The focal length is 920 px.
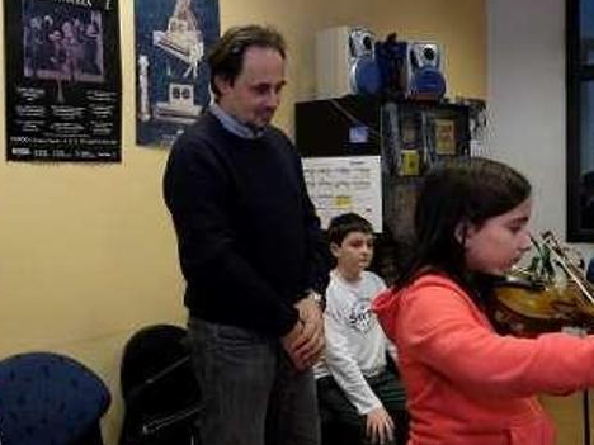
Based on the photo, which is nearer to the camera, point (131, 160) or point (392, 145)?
point (131, 160)

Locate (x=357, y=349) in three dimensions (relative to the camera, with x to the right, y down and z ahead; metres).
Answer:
(0.21, 0.43, 3.12)

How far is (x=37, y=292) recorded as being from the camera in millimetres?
2783

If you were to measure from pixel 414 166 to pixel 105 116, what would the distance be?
4.43ft

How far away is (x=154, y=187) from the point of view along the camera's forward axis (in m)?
3.19

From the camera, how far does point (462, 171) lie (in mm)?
1485

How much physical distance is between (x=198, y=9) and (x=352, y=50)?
73cm

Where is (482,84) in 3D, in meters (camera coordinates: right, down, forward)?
(1.10, -0.82, 5.40)

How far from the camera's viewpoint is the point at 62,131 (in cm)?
286

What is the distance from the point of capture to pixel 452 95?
499 centimetres

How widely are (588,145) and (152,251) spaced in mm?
3211

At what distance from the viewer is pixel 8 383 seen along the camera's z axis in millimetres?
2535

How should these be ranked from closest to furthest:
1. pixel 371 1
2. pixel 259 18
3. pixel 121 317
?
pixel 121 317
pixel 259 18
pixel 371 1

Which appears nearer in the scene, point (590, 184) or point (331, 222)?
point (331, 222)

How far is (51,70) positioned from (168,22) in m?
0.54

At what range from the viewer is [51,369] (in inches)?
104

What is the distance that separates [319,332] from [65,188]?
1.03 metres

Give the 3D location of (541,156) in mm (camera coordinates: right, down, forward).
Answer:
(1470, -398, 5447)

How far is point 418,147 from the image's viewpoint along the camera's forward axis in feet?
12.5

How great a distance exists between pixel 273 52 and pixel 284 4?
164 centimetres

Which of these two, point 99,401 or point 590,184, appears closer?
point 99,401

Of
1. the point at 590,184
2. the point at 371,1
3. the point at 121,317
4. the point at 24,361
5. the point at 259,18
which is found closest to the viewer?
the point at 24,361

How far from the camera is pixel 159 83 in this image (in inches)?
125
